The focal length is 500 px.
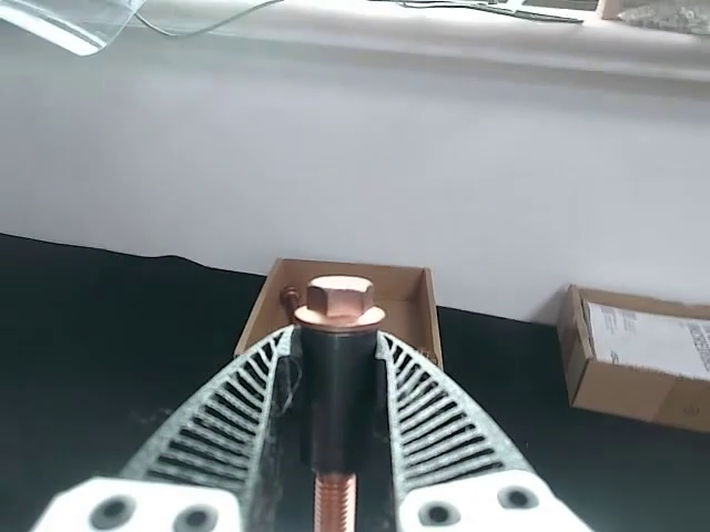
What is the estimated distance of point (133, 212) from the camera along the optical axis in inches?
21.26

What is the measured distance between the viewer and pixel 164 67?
1.519 feet

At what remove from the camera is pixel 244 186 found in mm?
503

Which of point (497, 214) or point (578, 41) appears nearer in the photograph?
point (578, 41)

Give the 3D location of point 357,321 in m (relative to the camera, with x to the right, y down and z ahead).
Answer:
(0.002, 0.016, 0.126)

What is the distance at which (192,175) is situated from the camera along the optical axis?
508 millimetres

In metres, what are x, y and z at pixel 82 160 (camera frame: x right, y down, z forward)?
(-0.275, -0.101, 0.522)

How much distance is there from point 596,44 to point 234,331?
38.4 cm

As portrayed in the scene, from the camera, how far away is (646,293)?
0.461 m

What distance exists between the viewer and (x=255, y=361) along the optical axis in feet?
0.381

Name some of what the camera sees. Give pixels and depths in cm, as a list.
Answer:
- cardboard box (417, 294): 50.5 cm
- copper bolt (337, 300): 12.9 cm
- black sleeve (337, 387): 12.2 cm

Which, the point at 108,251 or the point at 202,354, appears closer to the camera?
the point at 202,354

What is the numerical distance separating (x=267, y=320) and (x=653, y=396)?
0.315 metres

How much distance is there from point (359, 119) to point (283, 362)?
364mm

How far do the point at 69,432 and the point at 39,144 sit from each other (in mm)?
307

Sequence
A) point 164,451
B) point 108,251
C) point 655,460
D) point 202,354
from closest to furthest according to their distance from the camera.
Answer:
point 164,451
point 655,460
point 202,354
point 108,251

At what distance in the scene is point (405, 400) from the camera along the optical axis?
0.103m

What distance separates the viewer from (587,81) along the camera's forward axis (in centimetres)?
39.6
